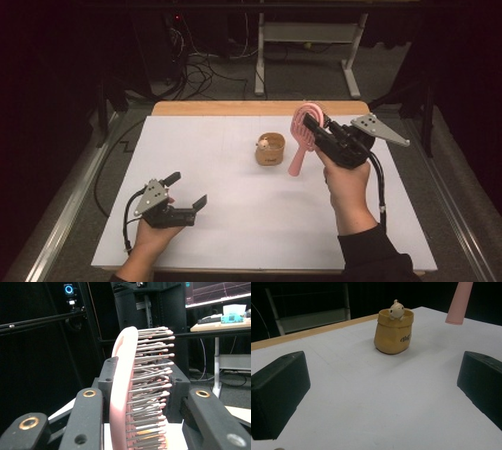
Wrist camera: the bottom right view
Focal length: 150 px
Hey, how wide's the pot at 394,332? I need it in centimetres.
7.4 centimetres
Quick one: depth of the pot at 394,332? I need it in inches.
11.9 inches
